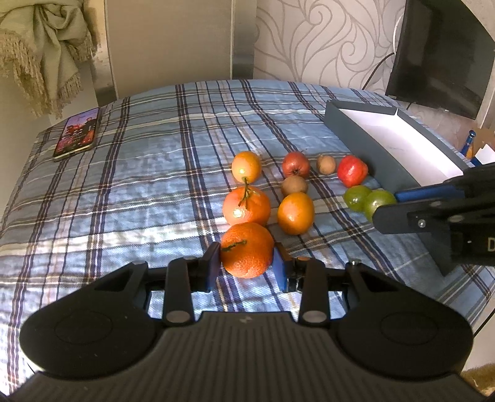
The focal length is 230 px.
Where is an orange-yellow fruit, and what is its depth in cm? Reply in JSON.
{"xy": [296, 210], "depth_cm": 18.0}
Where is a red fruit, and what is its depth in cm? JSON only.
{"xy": [353, 170], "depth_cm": 22.5}
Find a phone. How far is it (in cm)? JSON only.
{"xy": [78, 136], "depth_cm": 29.7}
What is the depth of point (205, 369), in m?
0.040
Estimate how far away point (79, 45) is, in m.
0.310
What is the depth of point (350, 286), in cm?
7.8
